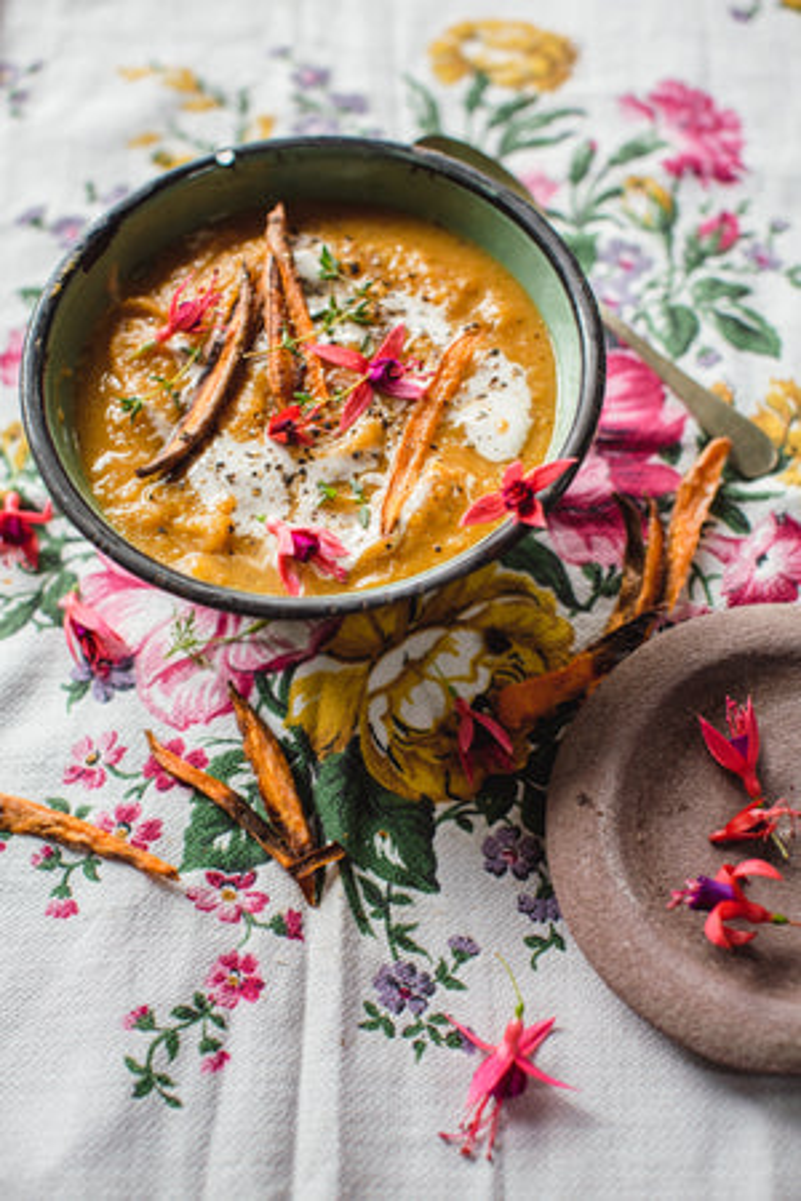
How far into the scene is the dried carrot sliver seen at <209, 385>, counting from the camera? Approx. 49.4 cm
Identify whichever of the spot at <4, 345> and the spot at <28, 1026> lies farther from the camera. The spot at <4, 345>
If I'm looking through this camera, how far away is the soup in bowl seen at <308, 374>? Approx. 49.8 cm
Report the depth value at the spot at <508, 703>. Approx. 48.8 cm
From this vantage point, how far off is the metal spoon handle seen at <668, 372>? Approx. 52.9 cm
What's the distance to the spot at <22, 561> from the camera position? Approx. 51.5 cm
